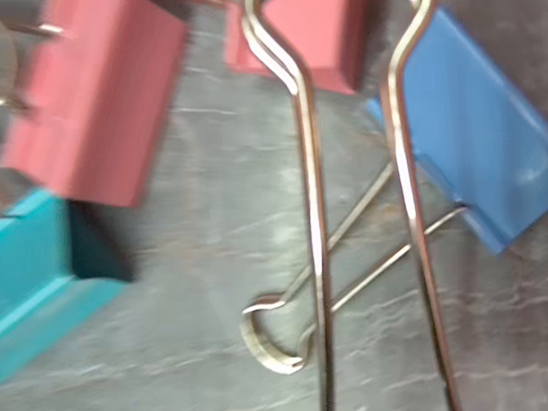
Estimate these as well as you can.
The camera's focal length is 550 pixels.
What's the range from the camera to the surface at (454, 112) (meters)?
Approximately 0.132 meters.
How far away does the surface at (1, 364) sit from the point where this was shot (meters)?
Approximately 0.171 meters.
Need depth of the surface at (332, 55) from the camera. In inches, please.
Approximately 5.3 inches.
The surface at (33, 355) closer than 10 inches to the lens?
Yes.
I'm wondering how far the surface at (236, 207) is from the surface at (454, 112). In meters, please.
Approximately 0.067 meters.
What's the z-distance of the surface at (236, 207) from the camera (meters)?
Approximately 0.164 meters.
